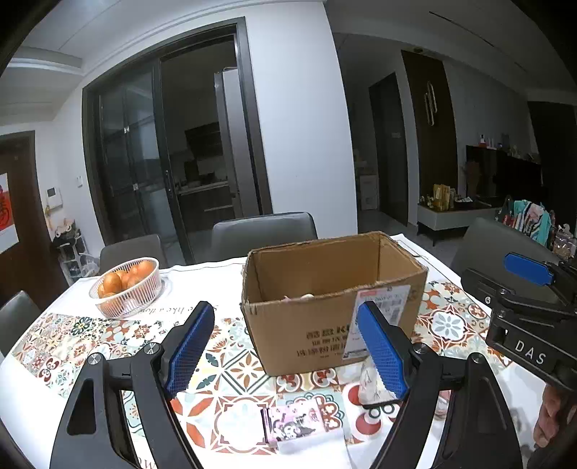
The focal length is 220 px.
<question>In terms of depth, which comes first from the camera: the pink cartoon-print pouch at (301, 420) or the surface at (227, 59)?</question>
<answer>I'd say the pink cartoon-print pouch at (301, 420).</answer>
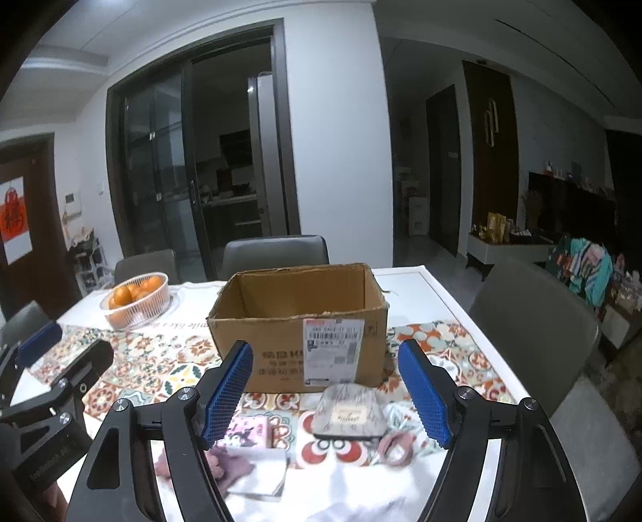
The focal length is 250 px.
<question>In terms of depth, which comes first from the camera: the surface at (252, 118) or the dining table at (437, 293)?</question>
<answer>I'd say the dining table at (437, 293).</answer>
